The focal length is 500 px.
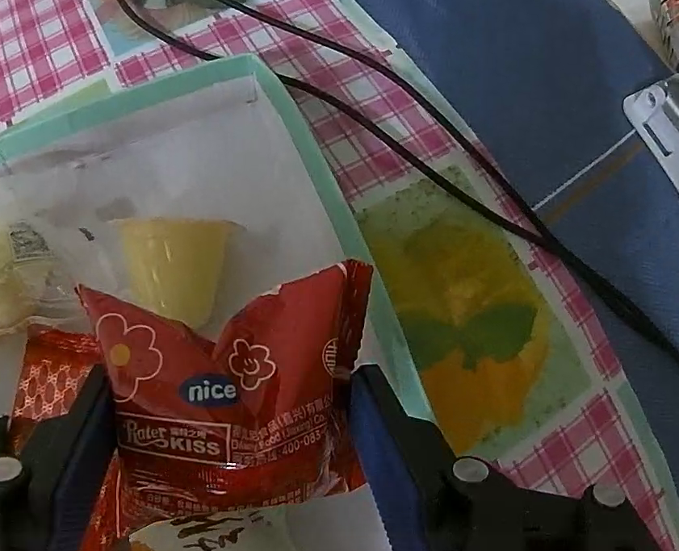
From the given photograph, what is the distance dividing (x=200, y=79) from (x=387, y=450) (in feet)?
0.551

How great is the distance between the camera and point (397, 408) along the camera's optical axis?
0.313 ft

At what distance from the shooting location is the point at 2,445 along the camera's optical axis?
0.475ft

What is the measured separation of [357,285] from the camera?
0.387 feet

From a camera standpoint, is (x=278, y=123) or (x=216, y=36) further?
(x=216, y=36)

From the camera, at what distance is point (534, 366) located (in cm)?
19.2

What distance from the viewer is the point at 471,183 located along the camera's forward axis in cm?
21.4

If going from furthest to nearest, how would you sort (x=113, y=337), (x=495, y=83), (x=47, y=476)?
(x=495, y=83) > (x=113, y=337) > (x=47, y=476)

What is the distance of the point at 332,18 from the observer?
23.9cm

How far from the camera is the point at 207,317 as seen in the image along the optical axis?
0.558 feet

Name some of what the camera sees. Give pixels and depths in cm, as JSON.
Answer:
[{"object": "red pack", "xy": [228, 400], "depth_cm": 9.6}]

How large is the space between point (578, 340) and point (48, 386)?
21.1 centimetres

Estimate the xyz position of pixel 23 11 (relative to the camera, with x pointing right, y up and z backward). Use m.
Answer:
(-0.183, 0.160, -0.223)

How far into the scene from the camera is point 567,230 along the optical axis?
0.213 meters

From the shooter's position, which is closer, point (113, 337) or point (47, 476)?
point (47, 476)

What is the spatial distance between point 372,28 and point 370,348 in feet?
0.552

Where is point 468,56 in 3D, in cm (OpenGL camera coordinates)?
(7.3, 11.3, -24.0)

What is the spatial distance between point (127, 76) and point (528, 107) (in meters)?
0.205
